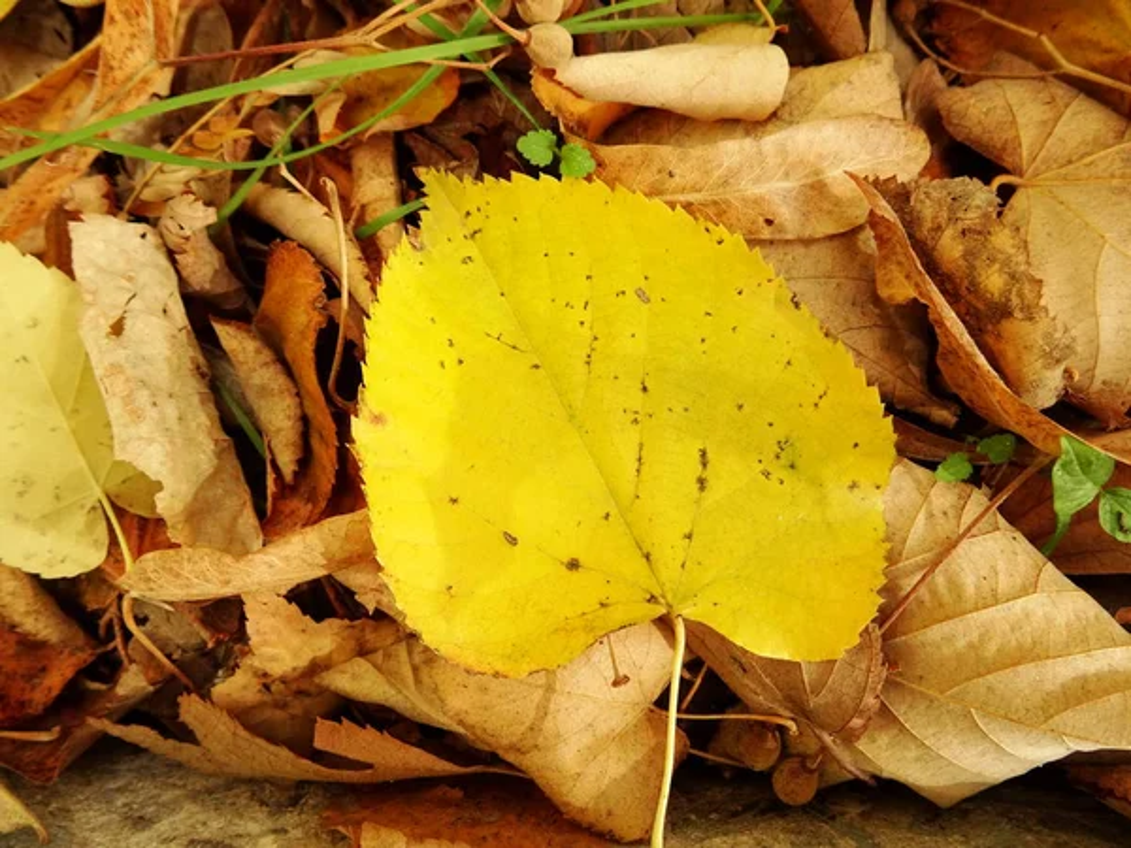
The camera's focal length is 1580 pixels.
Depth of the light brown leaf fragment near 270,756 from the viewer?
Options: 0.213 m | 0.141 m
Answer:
0.213 m
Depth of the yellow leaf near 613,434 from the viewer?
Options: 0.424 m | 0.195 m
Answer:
0.195 m
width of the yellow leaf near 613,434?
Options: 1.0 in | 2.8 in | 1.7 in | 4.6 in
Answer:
2.8 in
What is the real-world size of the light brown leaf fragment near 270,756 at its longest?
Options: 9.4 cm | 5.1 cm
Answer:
5.1 cm
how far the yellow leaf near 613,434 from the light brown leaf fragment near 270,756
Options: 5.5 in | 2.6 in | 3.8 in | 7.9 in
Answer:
2.6 in
